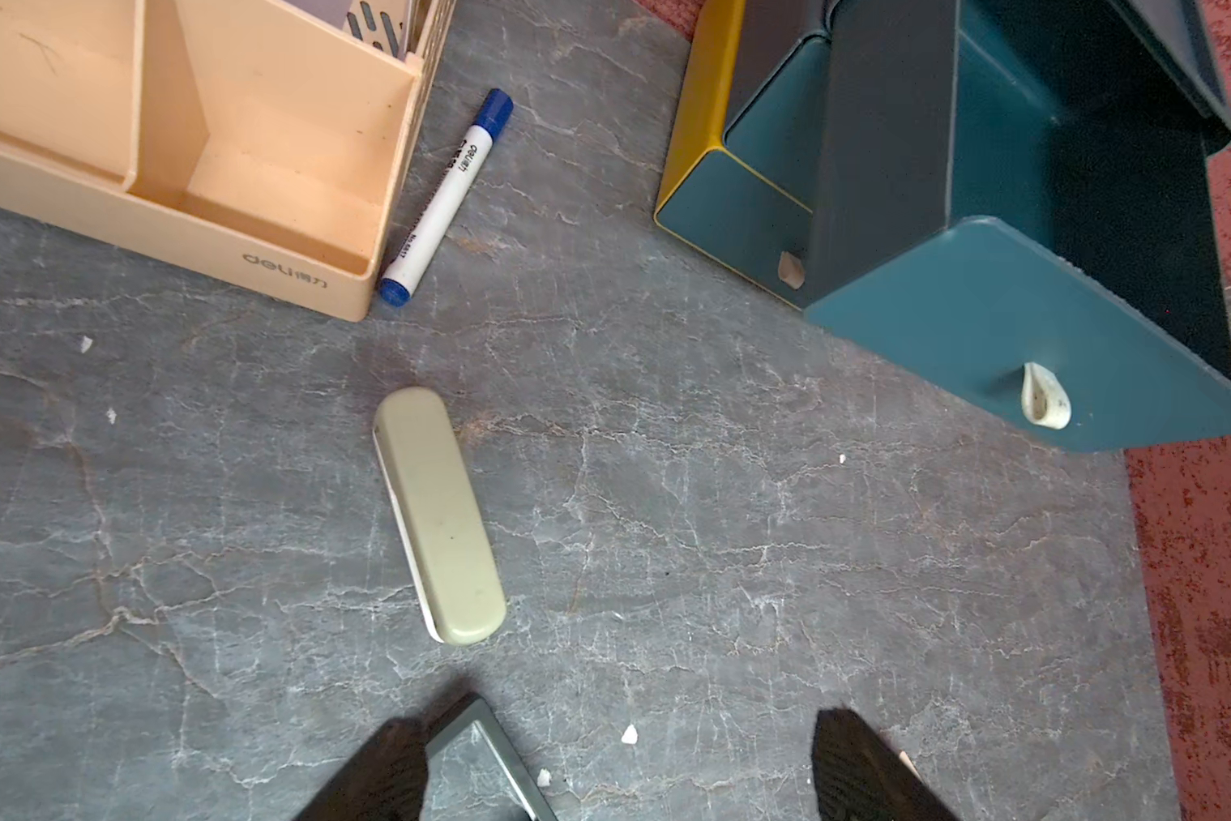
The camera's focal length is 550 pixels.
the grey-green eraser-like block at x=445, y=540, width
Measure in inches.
1.3 in
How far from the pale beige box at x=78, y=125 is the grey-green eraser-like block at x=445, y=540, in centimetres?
20.3 cm
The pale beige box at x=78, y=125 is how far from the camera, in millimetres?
207 mm
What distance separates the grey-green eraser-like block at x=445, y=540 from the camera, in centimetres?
22.6 cm
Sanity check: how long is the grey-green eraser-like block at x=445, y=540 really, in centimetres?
10.4 cm
